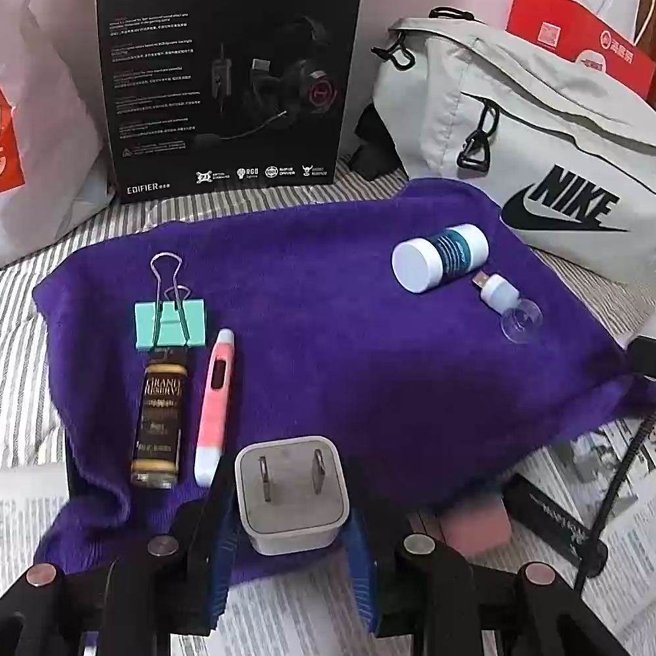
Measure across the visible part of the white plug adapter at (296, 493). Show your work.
Physical size ~ 2.7 cm
Opposite edges: (239, 503), (345, 486)
Size in pixels = sqrt((345 - 239)**2 + (503 - 486)**2) = 107 px
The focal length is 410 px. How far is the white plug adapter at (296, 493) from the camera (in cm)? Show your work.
Distance from the camera = focal length * physical size / size in pixels = 410 * 2.7 / 107 = 10.3 cm
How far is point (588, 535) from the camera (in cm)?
16.1
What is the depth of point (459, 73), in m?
0.256
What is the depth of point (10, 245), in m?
0.258
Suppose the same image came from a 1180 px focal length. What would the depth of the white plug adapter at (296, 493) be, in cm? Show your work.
Distance from the camera = focal length * physical size / size in pixels = 1180 * 2.7 / 107 = 29.8 cm
